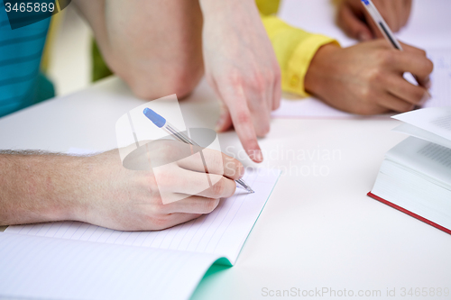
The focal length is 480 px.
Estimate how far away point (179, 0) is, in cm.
55.0
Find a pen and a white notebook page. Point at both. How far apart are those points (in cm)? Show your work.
Pen: at (182, 138), depth ≈ 37.6 cm
White notebook page: at (187, 234), depth ≈ 35.9 cm
Difference in the image plane ≈ 7.3 cm
Depth difference = 37.6 - 35.9 = 1.7 cm
Total distance = sqrt(difference in the image plane^2 + depth difference^2) = sqrt(7.3^2 + 1.7^2) = 7.5 cm
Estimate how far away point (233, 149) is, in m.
0.471
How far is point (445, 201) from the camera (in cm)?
34.4
